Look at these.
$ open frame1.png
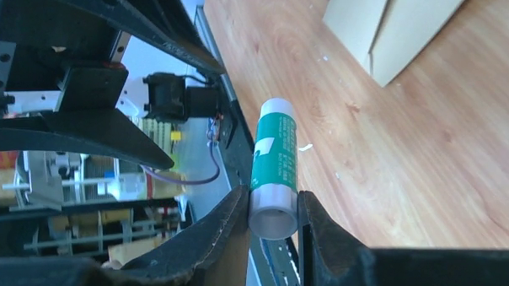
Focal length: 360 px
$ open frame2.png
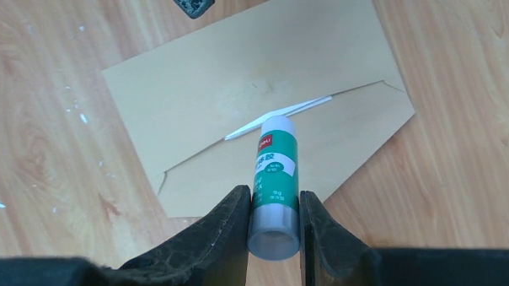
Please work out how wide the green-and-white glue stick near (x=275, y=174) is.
1.7 centimetres

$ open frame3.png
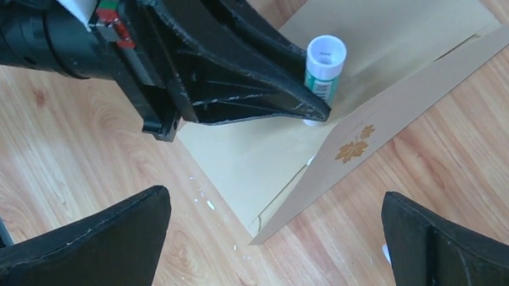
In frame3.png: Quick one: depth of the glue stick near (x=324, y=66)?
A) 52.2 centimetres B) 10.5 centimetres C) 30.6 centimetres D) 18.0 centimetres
D

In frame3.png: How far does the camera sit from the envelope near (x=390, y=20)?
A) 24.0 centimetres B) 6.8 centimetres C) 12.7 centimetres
A

